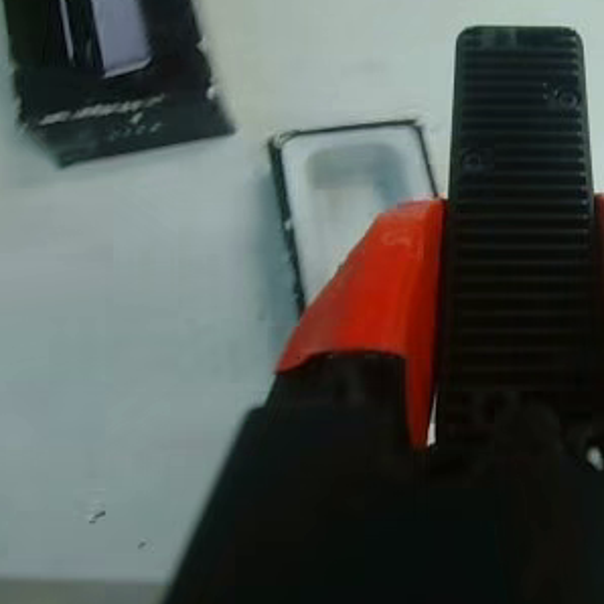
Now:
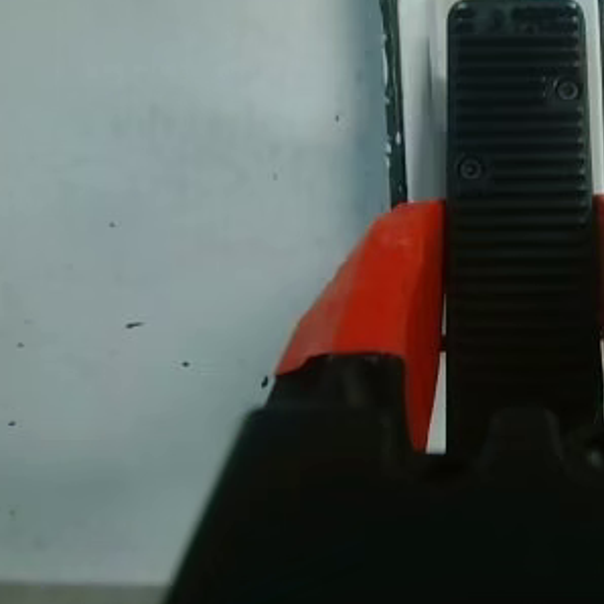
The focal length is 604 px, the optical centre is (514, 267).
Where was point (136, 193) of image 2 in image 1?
[97, 403]
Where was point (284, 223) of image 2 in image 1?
[220, 406]
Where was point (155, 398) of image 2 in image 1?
[115, 574]
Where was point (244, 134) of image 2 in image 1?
[184, 343]
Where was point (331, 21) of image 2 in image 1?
[247, 252]
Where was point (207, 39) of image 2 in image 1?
[152, 279]
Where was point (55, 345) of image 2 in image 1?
[27, 543]
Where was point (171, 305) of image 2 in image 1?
[127, 489]
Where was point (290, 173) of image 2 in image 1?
[223, 366]
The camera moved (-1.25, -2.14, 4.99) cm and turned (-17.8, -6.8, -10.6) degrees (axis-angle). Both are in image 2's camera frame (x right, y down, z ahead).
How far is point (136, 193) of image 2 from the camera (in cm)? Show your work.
Same point in image 1: (97, 403)
Lens distortion: small
Without the rotation = (97, 403) rotated by (17.8, 6.8, 10.6) degrees = (196, 144)
Disparity in x = 196 - 136 = 60 px
Pixels from centre = 196 - 514 = -318 px
Depth = (focal length * move right - pixels from centre * move ahead) / disparity = (604 * (-1.25) - (-318) * 4.99) / 60 = (-755 - (-1586.82)) / 60 = 831.82 / 60 = 13.9 cm
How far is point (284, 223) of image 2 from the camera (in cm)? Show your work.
Same point in image 1: (220, 406)
Lens distortion: small
Without the rotation = (220, 406) rotated by (17.8, 6.8, 10.6) degrees = (304, 168)
Disparity in y = 168 - 223 = -55 px
Pixels from centre = 168 - 267 = -99 px
Depth = (focal length * move down - pixels from centre * move ahead) / disparity = (604 * (-2.14) - (-99) * 4.99) / (-55) = (-1292.56 - (-494.01)) / (-55) = -798.55 / (-55) = 14.5 cm
